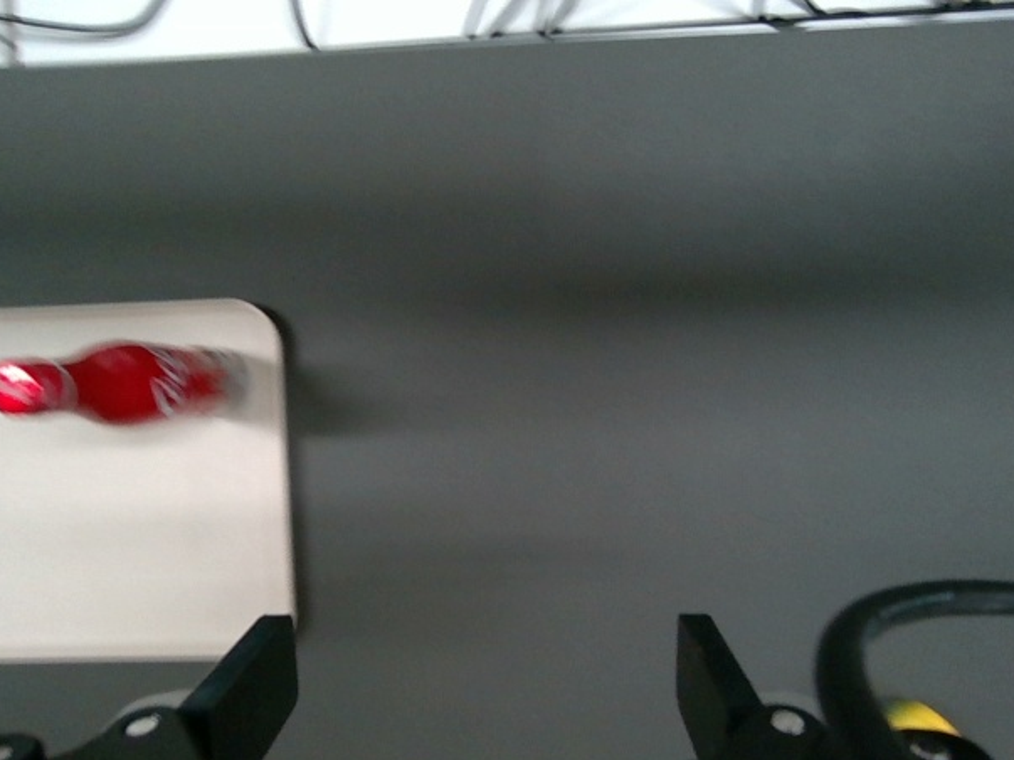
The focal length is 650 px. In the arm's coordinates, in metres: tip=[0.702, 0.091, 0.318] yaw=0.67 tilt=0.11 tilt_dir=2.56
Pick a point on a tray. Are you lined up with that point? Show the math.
Tray: at (125, 537)
Spot straight below the gripper: (523, 465)
Error right in the image ≈ -0.306 m
Error up in the image ≈ -0.051 m
Image right, in the arm's axes = (cos(yaw), sin(yaw)) = (cos(0.67), sin(0.67)) = (0.784, 0.621)
Image up, in the arm's axes = (-sin(yaw), cos(yaw)) = (-0.621, 0.784)
Move = error right · image right + error up · image up = -0.306 · (0.784, 0.621) + (-0.051) · (-0.621, 0.784) = (-0.208, -0.230) m
Target = tip + move = (0.702, 0.091) + (-0.208, -0.230) = (0.494, -0.139) m
Length of the move = √((-0.208)² + (-0.230)²) = 0.310 m
Lined up (within 0.02 m)? 0.310 ≥ 0.02, so no
